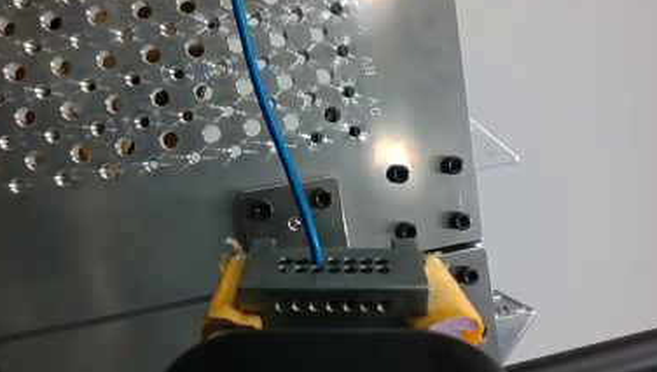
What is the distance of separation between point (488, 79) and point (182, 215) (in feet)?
0.60

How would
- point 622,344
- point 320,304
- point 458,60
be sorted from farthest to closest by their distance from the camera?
point 622,344 > point 458,60 > point 320,304

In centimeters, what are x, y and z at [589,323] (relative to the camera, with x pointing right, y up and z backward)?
(16.8, -8.9, -33.7)

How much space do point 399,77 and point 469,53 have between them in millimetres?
53

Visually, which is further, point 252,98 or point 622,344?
point 622,344

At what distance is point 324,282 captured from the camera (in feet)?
0.37

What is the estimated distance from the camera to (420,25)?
267mm

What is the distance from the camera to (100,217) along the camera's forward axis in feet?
0.81

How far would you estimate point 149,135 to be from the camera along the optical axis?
0.814 ft

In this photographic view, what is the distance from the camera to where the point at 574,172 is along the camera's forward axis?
31.7cm

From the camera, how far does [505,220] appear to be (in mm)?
314

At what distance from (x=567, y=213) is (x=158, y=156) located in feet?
0.78

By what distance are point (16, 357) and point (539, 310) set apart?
0.956ft

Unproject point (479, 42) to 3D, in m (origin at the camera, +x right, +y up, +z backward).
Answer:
(0.083, 0.079, -0.295)

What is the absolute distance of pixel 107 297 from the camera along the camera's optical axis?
0.820 feet

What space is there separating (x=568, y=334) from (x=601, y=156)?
115 millimetres

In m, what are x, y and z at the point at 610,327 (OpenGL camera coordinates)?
(0.183, -0.092, -0.340)

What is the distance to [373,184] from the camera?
0.27m

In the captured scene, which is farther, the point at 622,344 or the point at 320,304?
the point at 622,344

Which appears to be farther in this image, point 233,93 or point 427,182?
point 427,182

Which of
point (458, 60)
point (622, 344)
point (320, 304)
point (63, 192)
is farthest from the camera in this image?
point (622, 344)

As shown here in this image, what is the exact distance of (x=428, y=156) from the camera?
273 mm
